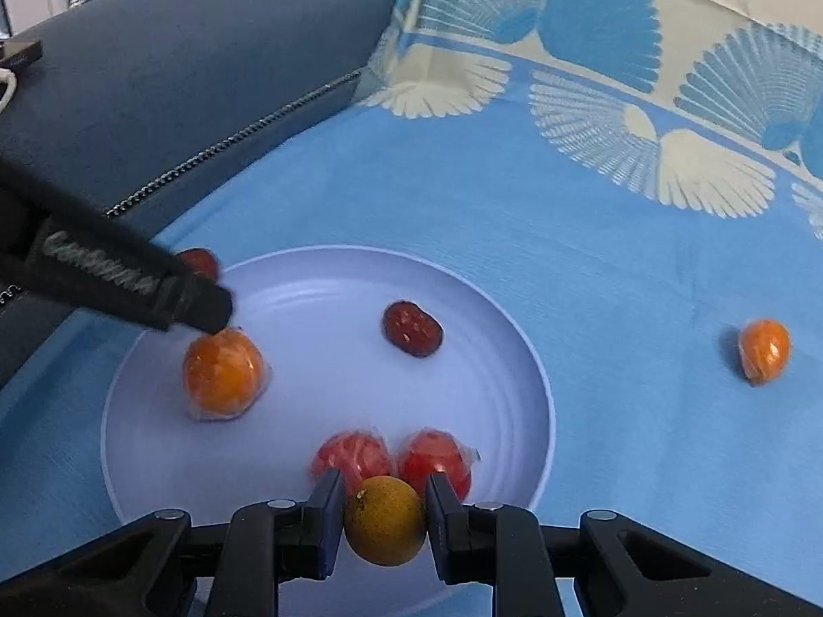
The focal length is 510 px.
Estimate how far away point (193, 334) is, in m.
0.256
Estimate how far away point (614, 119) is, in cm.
44.2
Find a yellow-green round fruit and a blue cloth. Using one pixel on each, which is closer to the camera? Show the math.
Yellow-green round fruit: at (384, 516), depth ≈ 12.4 cm
Blue cloth: at (631, 294), depth ≈ 30.2 cm
Compare the depths: 12.4 < 30.2
Answer: yellow-green round fruit
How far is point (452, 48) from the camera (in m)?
0.483
